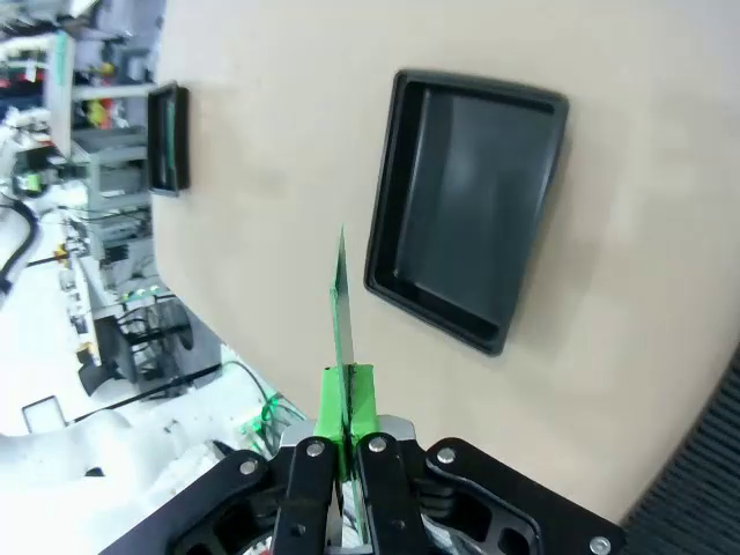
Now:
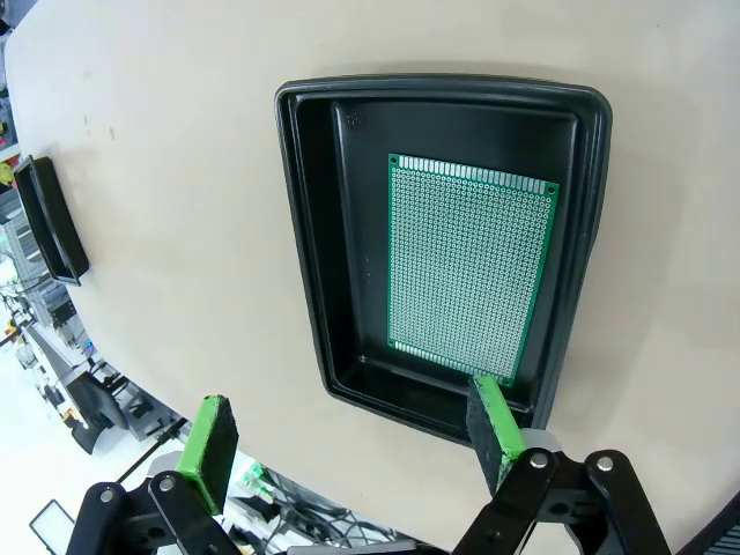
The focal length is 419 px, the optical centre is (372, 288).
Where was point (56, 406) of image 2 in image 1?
[78, 333]
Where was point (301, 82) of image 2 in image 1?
[413, 68]
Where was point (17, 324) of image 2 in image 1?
[68, 249]
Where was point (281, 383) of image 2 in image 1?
[324, 298]
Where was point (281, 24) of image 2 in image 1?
[407, 39]
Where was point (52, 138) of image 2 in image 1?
[197, 75]
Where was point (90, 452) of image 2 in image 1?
[90, 394]
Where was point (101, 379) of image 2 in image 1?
[125, 331]
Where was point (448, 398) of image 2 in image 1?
[448, 305]
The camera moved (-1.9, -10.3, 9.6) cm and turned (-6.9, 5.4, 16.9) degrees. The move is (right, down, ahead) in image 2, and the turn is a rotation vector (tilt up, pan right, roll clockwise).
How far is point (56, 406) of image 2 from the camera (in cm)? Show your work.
In image 1: (78, 333)
Lens distortion: too large to triangulate
Estimated depth ≈ 174.0 cm
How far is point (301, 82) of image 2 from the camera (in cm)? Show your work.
In image 1: (413, 68)
Lens distortion: too large to triangulate
Estimated depth ≈ 16.0 cm
